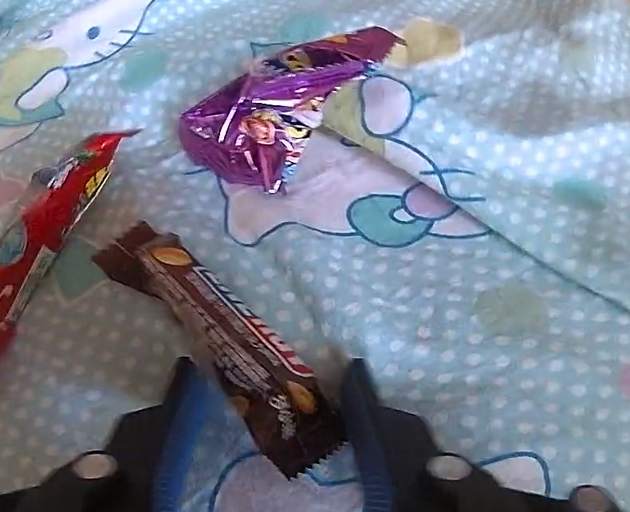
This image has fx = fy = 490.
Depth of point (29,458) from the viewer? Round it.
11 cm
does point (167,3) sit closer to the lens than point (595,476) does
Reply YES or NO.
NO
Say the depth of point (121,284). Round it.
14 cm
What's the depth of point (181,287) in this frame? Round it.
13 cm
